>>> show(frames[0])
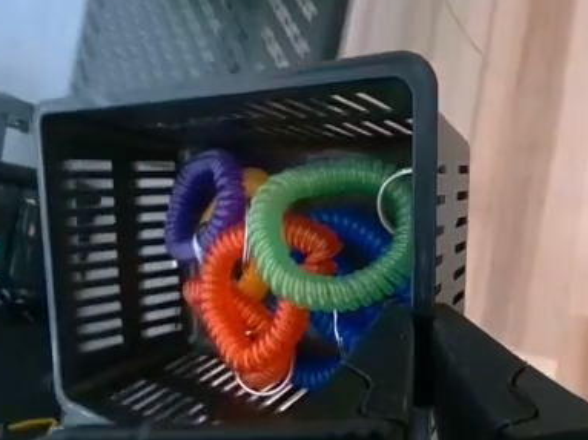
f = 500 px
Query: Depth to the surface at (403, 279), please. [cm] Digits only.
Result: 13.1
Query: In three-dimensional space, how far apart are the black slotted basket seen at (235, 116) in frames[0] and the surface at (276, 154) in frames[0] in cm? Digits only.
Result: 3.2
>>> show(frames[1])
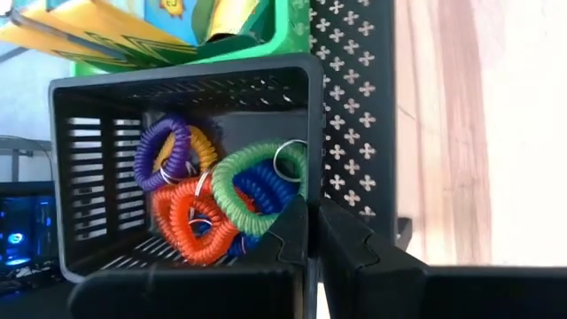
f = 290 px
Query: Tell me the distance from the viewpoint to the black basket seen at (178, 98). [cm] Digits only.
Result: 15.2
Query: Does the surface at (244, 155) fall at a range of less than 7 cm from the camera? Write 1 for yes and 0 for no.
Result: 0
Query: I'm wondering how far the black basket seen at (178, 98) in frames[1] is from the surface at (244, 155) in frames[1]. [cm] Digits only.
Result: 4.8
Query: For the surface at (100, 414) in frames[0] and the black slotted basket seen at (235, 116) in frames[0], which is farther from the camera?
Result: surface at (100, 414) in frames[0]
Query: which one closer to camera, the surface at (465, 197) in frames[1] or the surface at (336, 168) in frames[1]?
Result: surface at (336, 168) in frames[1]
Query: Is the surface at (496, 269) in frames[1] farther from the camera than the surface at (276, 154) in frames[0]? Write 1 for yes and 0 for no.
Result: 0
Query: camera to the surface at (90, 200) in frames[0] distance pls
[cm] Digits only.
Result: 20.1
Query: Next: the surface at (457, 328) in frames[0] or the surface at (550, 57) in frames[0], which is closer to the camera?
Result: surface at (457, 328) in frames[0]
